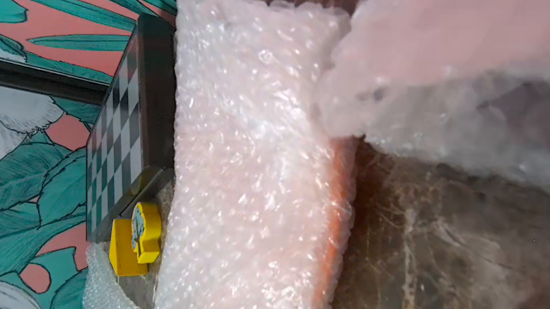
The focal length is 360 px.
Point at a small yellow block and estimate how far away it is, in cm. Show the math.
Position in the image: (126, 264)
Opposite edges: (113, 222), (133, 275)
Size in pixels = sqrt((133 - 113)^2 + (275 - 222)^2) = 57 px
Physical size: about 5.6 cm
Distance from the camera = focal length * physical size / size in pixels = 360 * 5.6 / 57 = 35.4 cm
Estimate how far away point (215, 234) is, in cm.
16.4
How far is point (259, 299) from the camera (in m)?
0.143
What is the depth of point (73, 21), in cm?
39.4
